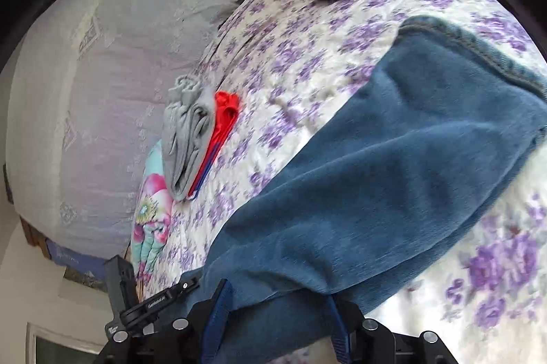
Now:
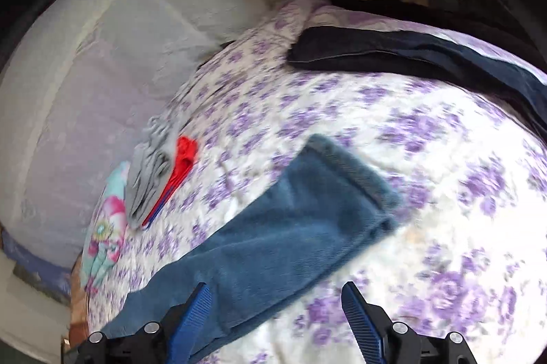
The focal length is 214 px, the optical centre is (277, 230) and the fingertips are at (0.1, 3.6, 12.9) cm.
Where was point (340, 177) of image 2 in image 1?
[467, 61]
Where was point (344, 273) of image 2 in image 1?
[515, 199]
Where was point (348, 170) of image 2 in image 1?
[478, 52]
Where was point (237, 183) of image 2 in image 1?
[303, 111]
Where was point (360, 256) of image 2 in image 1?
[526, 172]
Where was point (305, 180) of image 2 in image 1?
[413, 70]
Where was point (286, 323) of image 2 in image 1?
[432, 297]
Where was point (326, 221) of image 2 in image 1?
[463, 121]
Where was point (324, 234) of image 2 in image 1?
[469, 134]
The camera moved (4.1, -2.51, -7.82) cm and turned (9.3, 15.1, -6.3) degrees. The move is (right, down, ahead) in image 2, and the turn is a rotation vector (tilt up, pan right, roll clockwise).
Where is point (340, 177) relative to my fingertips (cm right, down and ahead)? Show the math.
Match in image 1: (467, 61)
Lens distortion: too large to triangulate
Estimated depth: about 15.5 cm
Right of the camera: about 4.8 cm
Down from the camera: about -4.0 cm
From the fingertips = (right, down, depth) - fingertips = (4.8, -4.0, 15.5) - (0.1, 3.6, 12.9) = (4.7, -7.6, 2.6) cm
Between the fingers? no
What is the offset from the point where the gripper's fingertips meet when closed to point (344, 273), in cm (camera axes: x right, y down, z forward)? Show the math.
Match in image 1: (515, 199)
Lens distortion: too large to triangulate
Estimated depth: about 15.6 cm
Right of the camera: about 5.2 cm
Down from the camera: about 3.3 cm
From the fingertips = (right, down, depth) - fingertips = (5.2, 3.3, 15.6) - (0.1, 3.6, 12.9) = (5.1, -0.3, 2.7) cm
Between the fingers? no
